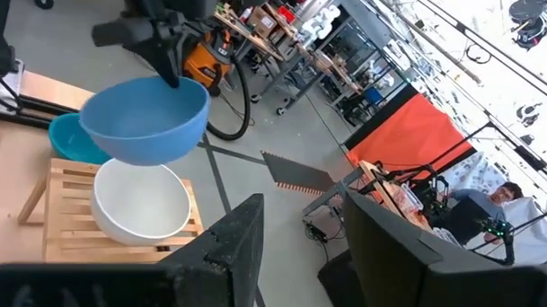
Subtracting the depth of pixel [157, 204] from that of pixel [317, 41] gives 11 feet.
Taking pixel [337, 294] as the reference, pixel [283, 126] is farther away by 6 feet.
Pixel [291, 130] is at a depth of 14 feet.
The real-world distance between pixel [283, 126] and pixel [101, 11] is approximately 8 feet.
Ranking pixel [101, 11] and pixel [250, 240] by depth, the farther comes out as pixel [101, 11].
The distance separating pixel [337, 294] and pixel [291, 130] is roughly 8 feet.
